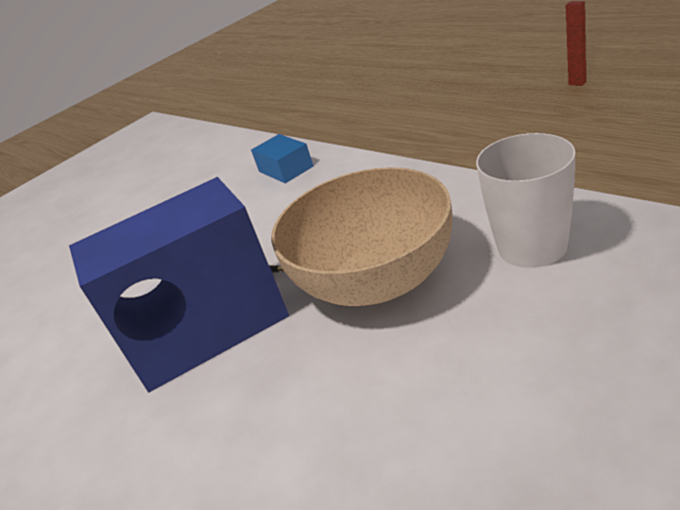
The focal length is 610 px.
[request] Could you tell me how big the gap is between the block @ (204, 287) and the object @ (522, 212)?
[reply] approximately 182 mm
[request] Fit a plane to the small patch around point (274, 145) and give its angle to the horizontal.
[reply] approximately 0°
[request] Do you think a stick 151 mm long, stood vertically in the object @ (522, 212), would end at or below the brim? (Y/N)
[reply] N
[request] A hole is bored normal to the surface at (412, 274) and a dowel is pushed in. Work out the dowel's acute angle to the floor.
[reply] approximately 14°
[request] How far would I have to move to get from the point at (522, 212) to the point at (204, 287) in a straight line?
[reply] approximately 255 mm
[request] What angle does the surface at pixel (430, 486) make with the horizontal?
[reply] approximately 0°
